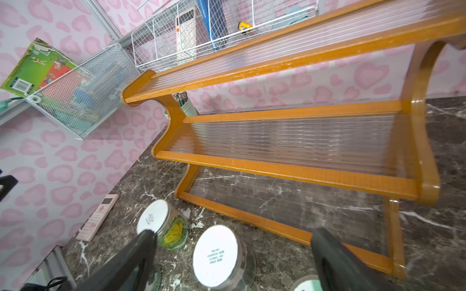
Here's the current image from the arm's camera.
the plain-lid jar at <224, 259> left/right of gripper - left
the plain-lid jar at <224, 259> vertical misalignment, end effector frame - down 181 millimetres
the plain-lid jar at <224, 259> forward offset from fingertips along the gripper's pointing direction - 96 millimetres
